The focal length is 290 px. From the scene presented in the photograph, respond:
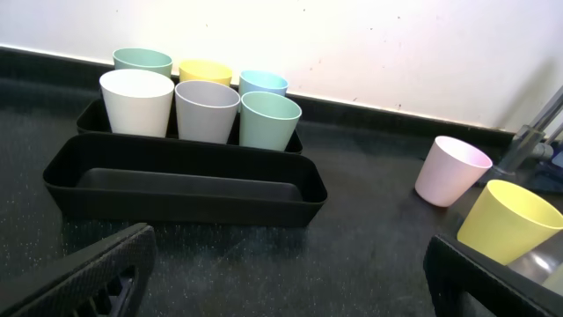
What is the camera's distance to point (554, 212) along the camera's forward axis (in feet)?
1.015

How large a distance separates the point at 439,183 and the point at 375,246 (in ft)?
0.515

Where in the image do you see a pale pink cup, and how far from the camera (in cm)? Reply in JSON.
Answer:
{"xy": [453, 170], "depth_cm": 37.5}

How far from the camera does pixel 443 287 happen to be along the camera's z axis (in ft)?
0.285

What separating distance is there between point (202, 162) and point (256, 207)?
0.329 feet

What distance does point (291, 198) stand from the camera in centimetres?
34.9

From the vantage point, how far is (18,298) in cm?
5.2

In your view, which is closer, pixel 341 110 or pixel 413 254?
pixel 413 254

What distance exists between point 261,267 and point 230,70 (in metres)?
0.284

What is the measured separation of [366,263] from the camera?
29.5 cm

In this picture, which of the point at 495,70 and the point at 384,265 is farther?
the point at 495,70

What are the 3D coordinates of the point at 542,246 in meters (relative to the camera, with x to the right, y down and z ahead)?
(0.374, 0.122, 0.396)

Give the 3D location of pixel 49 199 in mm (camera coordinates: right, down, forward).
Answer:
(-214, 39, 268)

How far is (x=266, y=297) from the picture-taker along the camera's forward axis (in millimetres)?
239

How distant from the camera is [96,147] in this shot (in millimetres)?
299

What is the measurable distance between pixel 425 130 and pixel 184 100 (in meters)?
0.510

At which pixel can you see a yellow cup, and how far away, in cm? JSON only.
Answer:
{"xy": [509, 219], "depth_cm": 29.4}

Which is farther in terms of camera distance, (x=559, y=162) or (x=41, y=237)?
(x=559, y=162)

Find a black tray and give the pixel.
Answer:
(184, 190)

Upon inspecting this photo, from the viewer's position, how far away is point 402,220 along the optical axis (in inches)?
14.54
